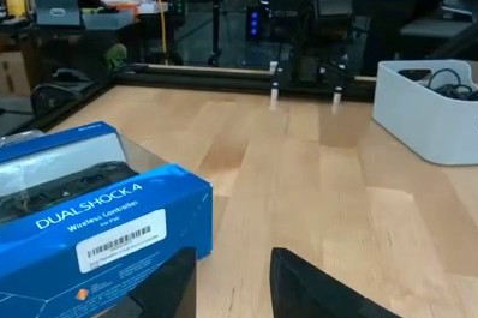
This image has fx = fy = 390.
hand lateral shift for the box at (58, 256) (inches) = 3.7 to the left
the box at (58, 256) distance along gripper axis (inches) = 4.4
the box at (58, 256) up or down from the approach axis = down
